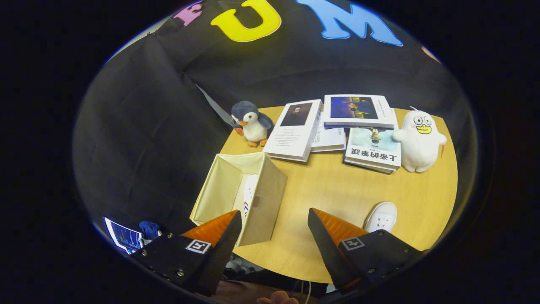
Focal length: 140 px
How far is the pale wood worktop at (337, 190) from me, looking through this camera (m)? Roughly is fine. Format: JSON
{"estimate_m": 0.37}
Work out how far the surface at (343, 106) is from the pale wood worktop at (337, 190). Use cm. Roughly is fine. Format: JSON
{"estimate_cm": 31}
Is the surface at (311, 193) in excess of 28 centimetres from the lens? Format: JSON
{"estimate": true}
